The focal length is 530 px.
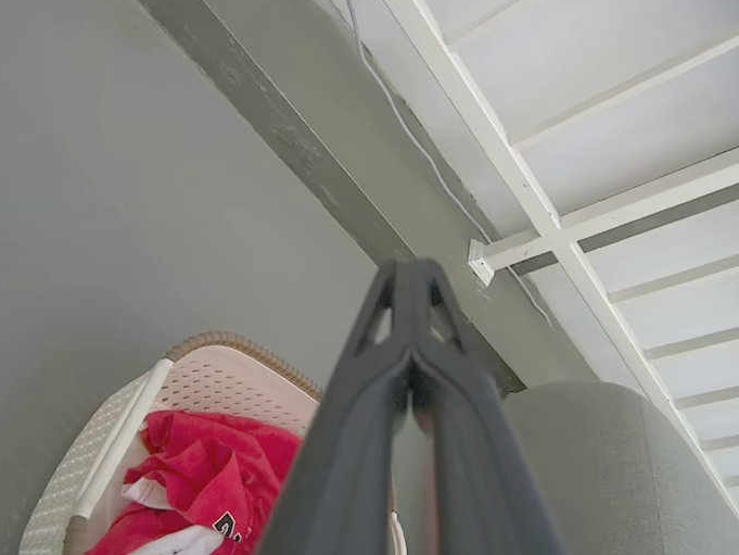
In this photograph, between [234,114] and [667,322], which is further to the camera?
[667,322]

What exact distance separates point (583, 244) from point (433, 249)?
17.59 inches

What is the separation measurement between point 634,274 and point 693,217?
0.610 feet

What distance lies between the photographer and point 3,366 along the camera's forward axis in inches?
17.26

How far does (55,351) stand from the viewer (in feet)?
1.547

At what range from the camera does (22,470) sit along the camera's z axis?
0.426 meters

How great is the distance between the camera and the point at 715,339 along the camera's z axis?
40.98 inches

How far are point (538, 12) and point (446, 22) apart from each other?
16.6 centimetres

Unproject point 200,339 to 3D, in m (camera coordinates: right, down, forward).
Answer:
(-0.133, 0.048, 0.427)

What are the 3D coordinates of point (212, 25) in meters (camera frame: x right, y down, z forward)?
(-0.202, -0.324, 0.668)

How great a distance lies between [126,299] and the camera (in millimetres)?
537

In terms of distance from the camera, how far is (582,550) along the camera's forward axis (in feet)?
2.039

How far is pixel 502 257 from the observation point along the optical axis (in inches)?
39.52

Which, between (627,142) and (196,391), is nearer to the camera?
(196,391)

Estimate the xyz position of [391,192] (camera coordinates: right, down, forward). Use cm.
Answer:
(3.6, -14.0, 86.6)

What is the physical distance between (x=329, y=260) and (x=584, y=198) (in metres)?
0.647

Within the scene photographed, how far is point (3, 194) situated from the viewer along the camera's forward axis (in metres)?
0.474

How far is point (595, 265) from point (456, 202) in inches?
15.78

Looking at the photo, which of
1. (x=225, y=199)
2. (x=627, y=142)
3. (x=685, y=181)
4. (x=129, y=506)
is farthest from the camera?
(x=627, y=142)

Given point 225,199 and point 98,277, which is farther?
point 225,199

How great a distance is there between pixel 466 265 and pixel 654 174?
18.09 inches

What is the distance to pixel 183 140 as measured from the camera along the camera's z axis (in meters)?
0.657

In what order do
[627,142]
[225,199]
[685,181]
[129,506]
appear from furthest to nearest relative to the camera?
[627,142] → [685,181] → [225,199] → [129,506]
